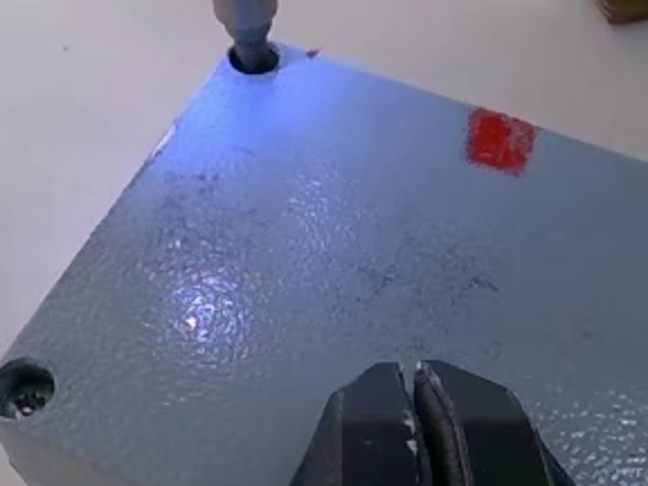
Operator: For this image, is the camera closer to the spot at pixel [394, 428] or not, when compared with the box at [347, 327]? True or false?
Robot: true
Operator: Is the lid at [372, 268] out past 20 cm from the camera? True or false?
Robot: false
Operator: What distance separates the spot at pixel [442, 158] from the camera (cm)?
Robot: 12.9 cm
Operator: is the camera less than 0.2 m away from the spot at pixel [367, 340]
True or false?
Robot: true
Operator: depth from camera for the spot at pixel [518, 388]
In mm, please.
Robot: 106 mm
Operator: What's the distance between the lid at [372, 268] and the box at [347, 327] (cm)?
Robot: 1.0 cm
